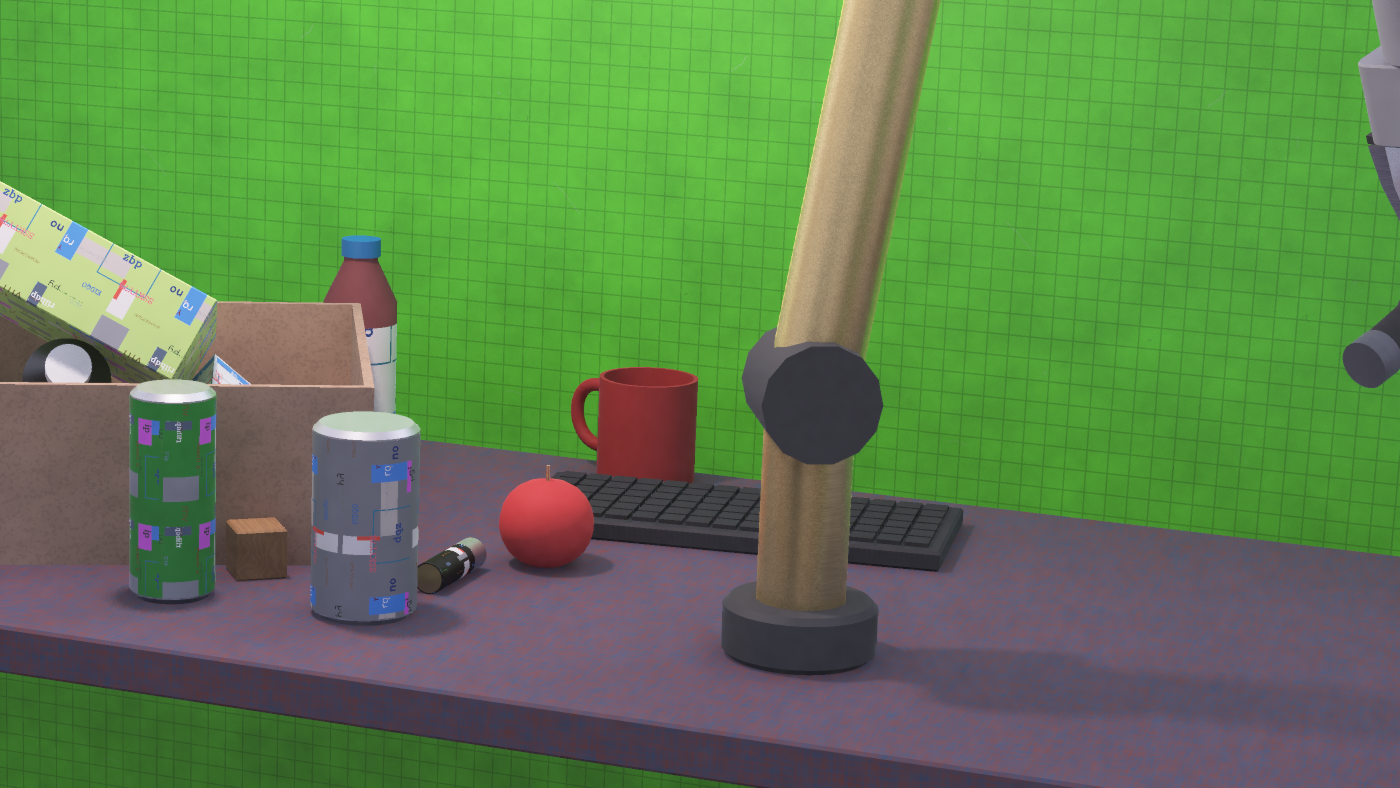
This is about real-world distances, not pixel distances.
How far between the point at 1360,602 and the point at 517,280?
824 millimetres

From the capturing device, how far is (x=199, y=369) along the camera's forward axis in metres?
2.201

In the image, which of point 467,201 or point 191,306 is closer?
point 191,306

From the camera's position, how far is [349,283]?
2.245 metres

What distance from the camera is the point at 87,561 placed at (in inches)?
75.65

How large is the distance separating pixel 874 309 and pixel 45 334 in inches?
25.79

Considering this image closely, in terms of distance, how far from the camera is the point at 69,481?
6.262 feet

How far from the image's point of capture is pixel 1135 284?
7.589 feet

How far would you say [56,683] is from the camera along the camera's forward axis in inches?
106.47

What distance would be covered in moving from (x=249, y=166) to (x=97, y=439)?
0.676 metres

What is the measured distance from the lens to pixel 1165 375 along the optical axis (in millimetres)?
2319

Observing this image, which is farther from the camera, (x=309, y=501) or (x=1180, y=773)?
(x=309, y=501)

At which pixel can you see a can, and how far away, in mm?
[365, 518], 1796 mm

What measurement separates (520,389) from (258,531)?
24.59 inches

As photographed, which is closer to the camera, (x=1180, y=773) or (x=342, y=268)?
(x=1180, y=773)

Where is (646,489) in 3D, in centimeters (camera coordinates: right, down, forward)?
(-3.8, 6.8, 211.1)

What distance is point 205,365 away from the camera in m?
2.113

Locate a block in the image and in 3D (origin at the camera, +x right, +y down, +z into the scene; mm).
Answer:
(256,549), at (-285, 100, 1897)

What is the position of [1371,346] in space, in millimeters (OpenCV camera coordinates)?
(393, -28, 1729)
